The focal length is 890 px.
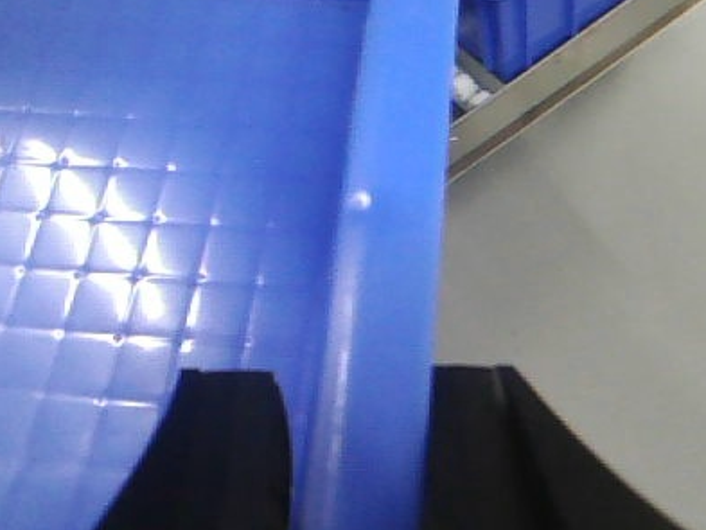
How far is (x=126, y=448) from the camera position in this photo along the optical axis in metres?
0.32

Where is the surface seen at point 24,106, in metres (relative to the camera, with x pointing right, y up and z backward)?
(-0.126, 0.060, -0.336)

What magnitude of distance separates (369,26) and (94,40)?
0.712 ft

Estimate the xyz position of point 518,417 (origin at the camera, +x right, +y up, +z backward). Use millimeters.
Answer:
(19, -17, -106)

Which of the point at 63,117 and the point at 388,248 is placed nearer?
the point at 388,248

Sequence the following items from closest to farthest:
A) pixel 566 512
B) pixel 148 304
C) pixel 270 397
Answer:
1. pixel 566 512
2. pixel 270 397
3. pixel 148 304

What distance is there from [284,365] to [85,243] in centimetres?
9.2

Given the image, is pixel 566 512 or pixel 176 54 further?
pixel 176 54

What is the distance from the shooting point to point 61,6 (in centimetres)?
33.3

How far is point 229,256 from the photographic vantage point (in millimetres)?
305

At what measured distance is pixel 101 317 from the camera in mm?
300

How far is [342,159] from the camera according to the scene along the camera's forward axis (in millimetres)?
352

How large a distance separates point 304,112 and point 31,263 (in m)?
0.11

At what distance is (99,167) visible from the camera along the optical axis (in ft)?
1.05

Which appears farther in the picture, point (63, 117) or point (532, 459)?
point (63, 117)

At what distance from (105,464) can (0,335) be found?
0.06m

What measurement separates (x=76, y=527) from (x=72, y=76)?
0.549 ft

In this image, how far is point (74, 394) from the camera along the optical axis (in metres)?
0.29

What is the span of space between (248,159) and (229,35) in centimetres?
4.8

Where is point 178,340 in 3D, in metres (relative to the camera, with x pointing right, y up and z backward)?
(-0.056, -0.024, -0.291)

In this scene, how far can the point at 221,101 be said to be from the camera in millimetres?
326

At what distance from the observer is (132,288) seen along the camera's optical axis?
303mm

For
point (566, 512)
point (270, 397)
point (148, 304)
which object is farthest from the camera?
point (148, 304)
